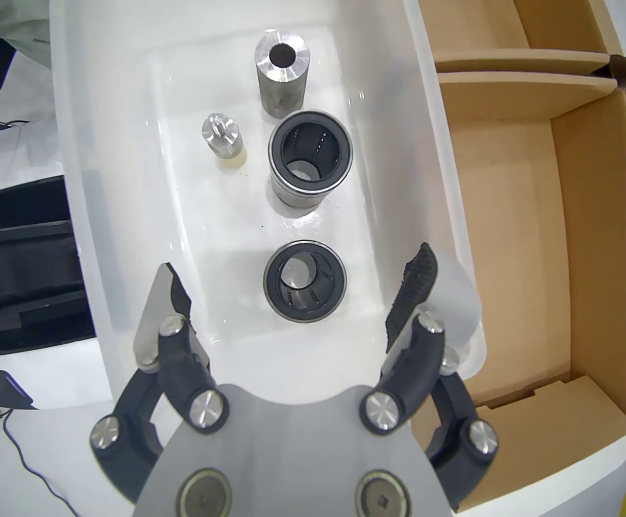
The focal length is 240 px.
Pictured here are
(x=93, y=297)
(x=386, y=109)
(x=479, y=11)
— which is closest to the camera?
(x=93, y=297)

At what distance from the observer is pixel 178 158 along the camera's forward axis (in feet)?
0.663

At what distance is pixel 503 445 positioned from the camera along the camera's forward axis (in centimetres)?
19.3

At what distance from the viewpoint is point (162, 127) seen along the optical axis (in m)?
0.200

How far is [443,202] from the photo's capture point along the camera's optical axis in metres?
0.123

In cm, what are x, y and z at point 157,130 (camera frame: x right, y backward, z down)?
(-13.0, -19.9, -10.3)

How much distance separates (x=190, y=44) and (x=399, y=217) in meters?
0.237

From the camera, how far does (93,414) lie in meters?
0.447

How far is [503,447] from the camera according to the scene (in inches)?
7.56

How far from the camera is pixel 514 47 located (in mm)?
219

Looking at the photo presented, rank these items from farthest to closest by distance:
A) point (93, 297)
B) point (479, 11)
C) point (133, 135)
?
1. point (479, 11)
2. point (133, 135)
3. point (93, 297)

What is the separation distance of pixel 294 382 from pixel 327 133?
0.695ft

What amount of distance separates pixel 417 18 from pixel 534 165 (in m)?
0.210

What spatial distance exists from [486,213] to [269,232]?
0.213m

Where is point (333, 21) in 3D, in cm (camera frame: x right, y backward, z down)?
(2.5, -19.9, -20.4)

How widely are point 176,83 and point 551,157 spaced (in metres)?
0.380

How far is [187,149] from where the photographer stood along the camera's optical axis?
0.664 feet

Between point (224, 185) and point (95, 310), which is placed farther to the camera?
point (224, 185)

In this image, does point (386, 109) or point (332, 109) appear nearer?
point (386, 109)

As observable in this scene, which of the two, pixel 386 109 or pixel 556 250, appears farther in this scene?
pixel 556 250

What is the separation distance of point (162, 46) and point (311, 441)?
0.296m

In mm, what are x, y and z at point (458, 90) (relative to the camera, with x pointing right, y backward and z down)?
(110, -158, -113)

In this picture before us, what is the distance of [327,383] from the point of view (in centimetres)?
22.0
